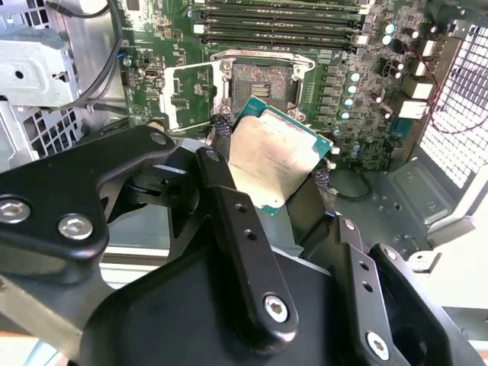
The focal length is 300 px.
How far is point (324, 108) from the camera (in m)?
0.316
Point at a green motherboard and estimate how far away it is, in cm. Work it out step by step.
Location: (319, 60)
Edge pixels: (123, 85), (399, 85)
Span in pixels = 399 - 123 = 276 px
Real span ≈ 28.2 cm
Depth = focal length * real span / span in pixels = 300 * 28.2 / 276 = 30.7 cm
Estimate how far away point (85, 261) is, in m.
0.060
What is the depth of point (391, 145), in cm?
32.9
